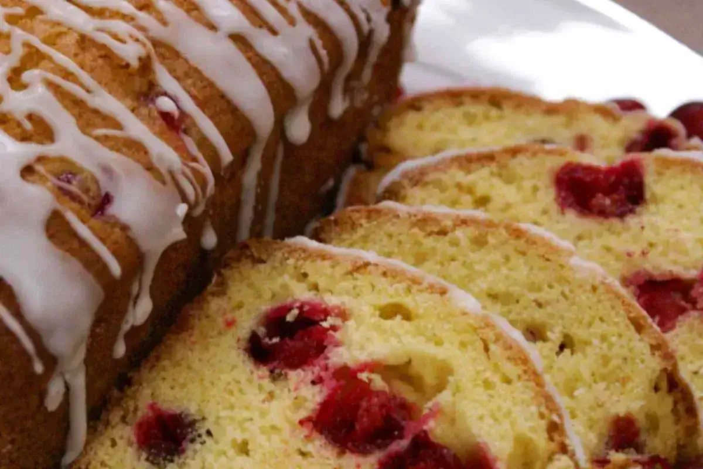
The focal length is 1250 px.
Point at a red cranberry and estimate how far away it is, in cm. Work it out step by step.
Pixel: (361, 416)
Edges: (316, 413), (410, 420)
Size in the image = sqrt((410 - 316)**2 + (420 - 413)**2) = 94 px
Physical size ~ 2.0 cm
Depth = focal length * physical size / size in the image = 1250 * 2.0 / 94 = 26.6 cm
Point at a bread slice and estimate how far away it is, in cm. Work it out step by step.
Pixel: (504, 127)
Edges: (369, 136), (675, 122)
Size in the image = sqrt((675 - 369)**2 + (136 - 122)**2) = 306 px
Physical size ~ 8.9 cm
Depth = focal length * physical size / size in the image = 1250 * 8.9 / 306 = 36.4 cm
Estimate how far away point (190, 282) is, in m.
0.295
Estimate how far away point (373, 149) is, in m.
0.357
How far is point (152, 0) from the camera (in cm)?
27.3
